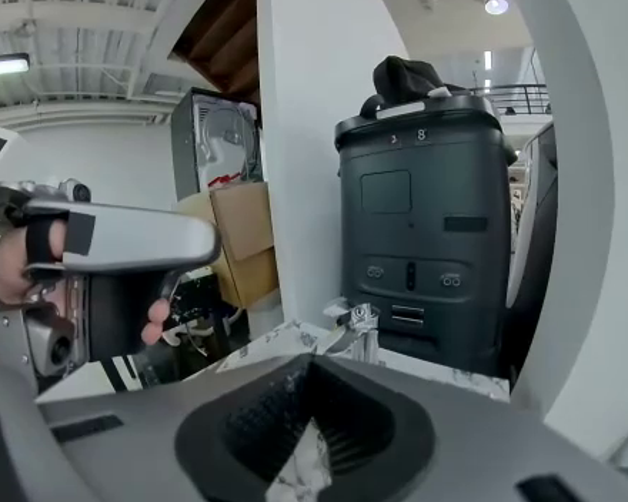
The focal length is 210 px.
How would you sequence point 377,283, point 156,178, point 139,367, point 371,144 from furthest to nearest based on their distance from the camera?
point 156,178
point 139,367
point 377,283
point 371,144

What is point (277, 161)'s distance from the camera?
2.400 feet

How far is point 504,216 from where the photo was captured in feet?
1.479

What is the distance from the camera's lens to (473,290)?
19.96 inches

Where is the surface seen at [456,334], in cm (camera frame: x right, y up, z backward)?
(42.1, -24.8, -54.5)

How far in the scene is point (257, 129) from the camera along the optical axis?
1606mm

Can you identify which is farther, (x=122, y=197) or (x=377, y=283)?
(x=122, y=197)

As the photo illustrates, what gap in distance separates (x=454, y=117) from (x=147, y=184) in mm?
3368

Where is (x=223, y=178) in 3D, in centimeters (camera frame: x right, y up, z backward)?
(-50.5, 40.3, -112.0)

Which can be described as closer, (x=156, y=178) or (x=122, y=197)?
(x=122, y=197)

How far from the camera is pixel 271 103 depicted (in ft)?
2.268

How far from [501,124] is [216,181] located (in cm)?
123.6

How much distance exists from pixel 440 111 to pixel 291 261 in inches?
25.84

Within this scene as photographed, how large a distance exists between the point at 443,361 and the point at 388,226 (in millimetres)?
468

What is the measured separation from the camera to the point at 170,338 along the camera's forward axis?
1063 millimetres

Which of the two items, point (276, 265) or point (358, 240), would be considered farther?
point (276, 265)

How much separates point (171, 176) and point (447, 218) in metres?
3.429

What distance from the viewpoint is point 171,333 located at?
1.098 meters

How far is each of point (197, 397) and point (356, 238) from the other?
0.668 m

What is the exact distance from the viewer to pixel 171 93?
77.98 inches

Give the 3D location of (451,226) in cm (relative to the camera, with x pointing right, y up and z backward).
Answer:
(36.3, 6.7, -50.9)

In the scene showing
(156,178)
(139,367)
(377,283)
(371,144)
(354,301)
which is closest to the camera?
(371,144)

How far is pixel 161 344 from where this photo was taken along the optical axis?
110.8cm
